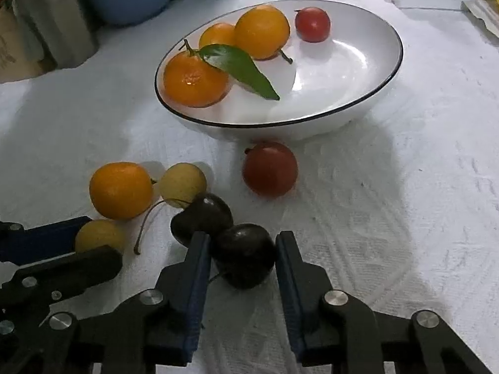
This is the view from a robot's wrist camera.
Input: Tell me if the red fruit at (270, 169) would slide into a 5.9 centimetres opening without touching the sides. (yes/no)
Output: yes
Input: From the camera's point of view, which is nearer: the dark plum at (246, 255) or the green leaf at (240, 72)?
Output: dark plum
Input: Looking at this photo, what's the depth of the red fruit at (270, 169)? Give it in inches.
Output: 5.6
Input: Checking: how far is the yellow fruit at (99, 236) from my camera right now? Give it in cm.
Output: 13.8
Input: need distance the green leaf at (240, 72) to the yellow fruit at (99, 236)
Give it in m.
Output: 0.123
